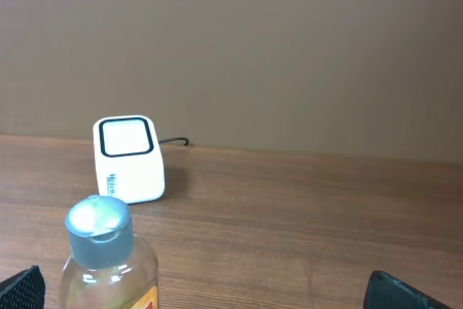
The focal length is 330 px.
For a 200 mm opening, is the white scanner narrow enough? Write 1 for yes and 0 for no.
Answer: 1
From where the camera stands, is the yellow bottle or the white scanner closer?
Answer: the yellow bottle
